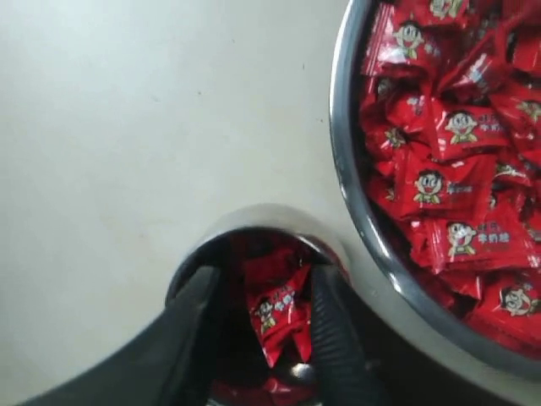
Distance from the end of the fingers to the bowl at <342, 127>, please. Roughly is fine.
Measured at the fingertips, my distance to the bowl at <342, 127> is 9 centimeters.
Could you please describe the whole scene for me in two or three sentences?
The view looks down on a plain, pale surface, with two dark, blurry gripper fingers at the bottom. Between them is a round container holding some red-wrapped items, and on the right is a shiny metal bowl filled with many more. The wrappers have a small cartoon character and light-coloured writing on them.
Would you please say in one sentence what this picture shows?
A dark gripper is positioned over a round container with a few red-wrapped candies in it, next to a larger metal bowl full of similar candies.
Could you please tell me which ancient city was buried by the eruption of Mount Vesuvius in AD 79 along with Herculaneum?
It was the Roman city of Pompeii.
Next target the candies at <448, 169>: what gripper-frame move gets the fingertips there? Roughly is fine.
Measured from the fingertips in the gripper frame, the candies at <448, 169> lies 8 centimeters to the right, 2 centimeters up and 7 centimeters forward.
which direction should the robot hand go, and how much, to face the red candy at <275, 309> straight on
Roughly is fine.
Relative to where the gripper currently aims, the red candy at <275, 309> lies 0 centimeters to the right and 4 centimeters down.
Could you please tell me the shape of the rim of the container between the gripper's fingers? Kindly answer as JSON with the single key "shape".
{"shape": "round"}
